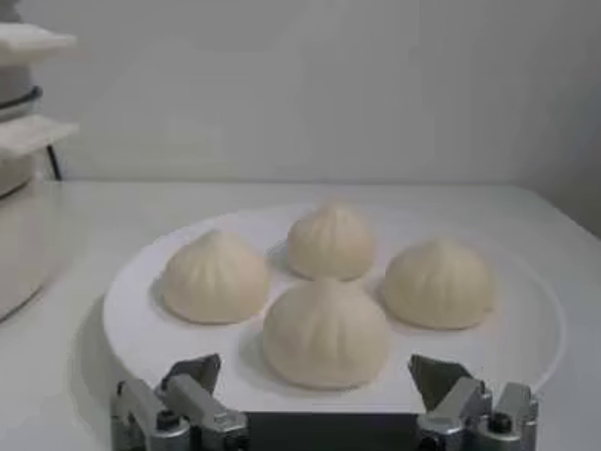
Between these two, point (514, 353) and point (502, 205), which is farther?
point (502, 205)

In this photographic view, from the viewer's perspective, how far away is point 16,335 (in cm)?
36.0

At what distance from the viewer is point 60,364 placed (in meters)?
0.333

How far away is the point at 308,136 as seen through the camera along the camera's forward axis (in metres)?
0.647

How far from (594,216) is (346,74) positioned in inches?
15.47

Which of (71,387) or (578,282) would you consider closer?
(71,387)

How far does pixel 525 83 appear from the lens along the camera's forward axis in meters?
0.621

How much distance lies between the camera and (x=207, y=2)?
0.590 m

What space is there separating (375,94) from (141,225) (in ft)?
1.059

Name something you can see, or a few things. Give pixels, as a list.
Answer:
- plate (257, 386)

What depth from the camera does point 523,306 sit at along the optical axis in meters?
0.370

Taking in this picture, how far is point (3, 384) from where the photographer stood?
31.1 cm

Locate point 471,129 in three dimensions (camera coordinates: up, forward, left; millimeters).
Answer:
(122, 642, -217)

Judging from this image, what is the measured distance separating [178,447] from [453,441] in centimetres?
7.9

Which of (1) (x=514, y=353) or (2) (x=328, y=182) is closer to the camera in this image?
(1) (x=514, y=353)

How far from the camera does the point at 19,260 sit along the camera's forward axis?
0.357m

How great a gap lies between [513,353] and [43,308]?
355mm

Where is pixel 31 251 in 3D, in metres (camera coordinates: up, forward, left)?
(-0.020, 0.372, 0.203)
